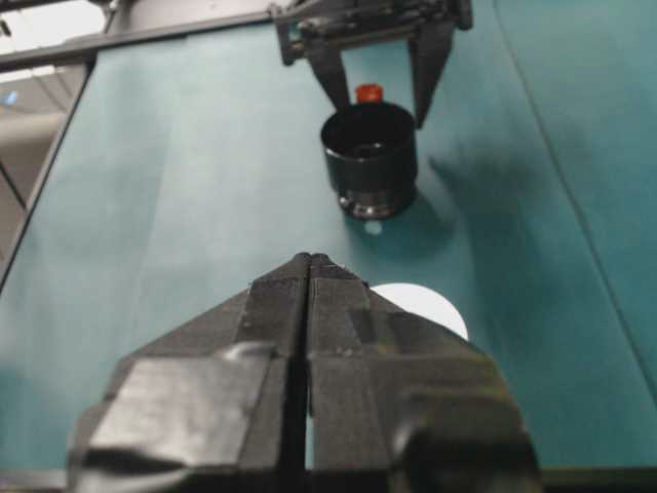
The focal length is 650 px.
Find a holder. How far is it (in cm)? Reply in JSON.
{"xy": [370, 159], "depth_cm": 45.3}
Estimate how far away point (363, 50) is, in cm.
68.0
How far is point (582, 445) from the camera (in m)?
0.36
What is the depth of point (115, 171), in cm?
60.5
